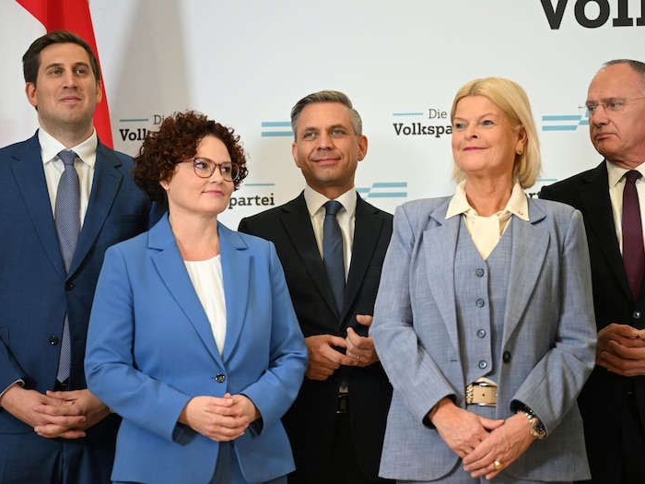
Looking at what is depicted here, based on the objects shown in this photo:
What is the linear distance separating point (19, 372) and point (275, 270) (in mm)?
962

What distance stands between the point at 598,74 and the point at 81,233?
2268 mm

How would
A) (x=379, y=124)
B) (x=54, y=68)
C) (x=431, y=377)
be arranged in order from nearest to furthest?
(x=431, y=377), (x=54, y=68), (x=379, y=124)

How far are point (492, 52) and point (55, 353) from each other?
8.40 feet

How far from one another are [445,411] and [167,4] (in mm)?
2686

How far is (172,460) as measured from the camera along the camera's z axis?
103 inches

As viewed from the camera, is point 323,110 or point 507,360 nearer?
point 507,360

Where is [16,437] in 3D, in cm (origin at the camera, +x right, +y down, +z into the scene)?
(-106, 68, 305)

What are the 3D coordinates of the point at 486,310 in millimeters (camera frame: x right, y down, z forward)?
(490, 204, 2668)

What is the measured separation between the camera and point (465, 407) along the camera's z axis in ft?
8.71

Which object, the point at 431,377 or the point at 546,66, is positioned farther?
the point at 546,66

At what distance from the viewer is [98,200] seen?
326 cm

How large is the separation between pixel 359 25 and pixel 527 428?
244 cm

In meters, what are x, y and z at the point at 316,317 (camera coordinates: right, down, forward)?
(-0.02, 0.28, 3.34)

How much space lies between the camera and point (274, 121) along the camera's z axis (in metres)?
4.38

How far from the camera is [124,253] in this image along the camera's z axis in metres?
2.79

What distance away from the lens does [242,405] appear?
2629 mm

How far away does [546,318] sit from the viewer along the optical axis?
273 cm

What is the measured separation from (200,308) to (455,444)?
87 cm

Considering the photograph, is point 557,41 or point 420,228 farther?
point 557,41

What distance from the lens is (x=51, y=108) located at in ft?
11.0

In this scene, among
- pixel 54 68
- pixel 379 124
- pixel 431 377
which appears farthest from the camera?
pixel 379 124

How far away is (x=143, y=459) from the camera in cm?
263
